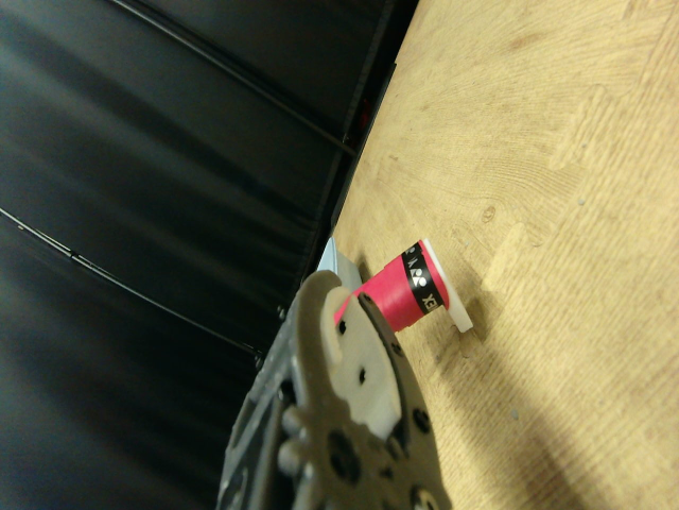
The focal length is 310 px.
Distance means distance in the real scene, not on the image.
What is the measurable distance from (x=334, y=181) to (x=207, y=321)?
416 millimetres

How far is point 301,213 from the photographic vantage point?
0.644 meters

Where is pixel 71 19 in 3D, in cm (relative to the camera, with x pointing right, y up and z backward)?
(-43.7, 36.2, -53.5)

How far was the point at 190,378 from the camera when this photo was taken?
2.286ft

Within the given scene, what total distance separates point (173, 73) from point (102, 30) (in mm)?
136

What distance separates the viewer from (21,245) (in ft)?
2.057

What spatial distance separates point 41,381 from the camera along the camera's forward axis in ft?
2.004

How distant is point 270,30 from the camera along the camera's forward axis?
20.99 inches

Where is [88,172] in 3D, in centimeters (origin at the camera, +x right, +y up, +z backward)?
(-45.3, 10.7, -60.7)

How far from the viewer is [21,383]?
601 mm

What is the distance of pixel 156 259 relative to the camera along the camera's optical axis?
2.145 feet

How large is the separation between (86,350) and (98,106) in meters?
0.480

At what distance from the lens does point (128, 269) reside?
658 mm

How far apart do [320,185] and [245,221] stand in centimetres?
17.1

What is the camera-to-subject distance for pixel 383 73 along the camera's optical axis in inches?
21.94

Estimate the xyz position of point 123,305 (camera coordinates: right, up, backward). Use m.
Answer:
(-0.422, -0.163, -0.667)

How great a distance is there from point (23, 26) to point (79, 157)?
24.5 centimetres

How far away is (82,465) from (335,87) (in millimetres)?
909
